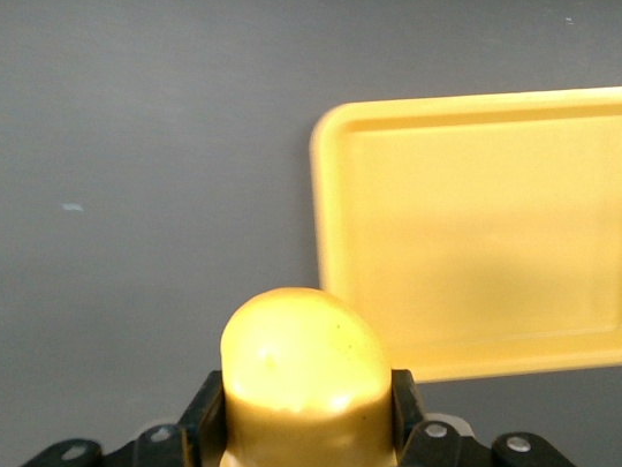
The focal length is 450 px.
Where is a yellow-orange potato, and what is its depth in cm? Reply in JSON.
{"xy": [302, 389], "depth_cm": 13.5}
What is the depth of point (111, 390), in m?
0.46
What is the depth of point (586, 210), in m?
0.43
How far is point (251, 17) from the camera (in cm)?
38.0
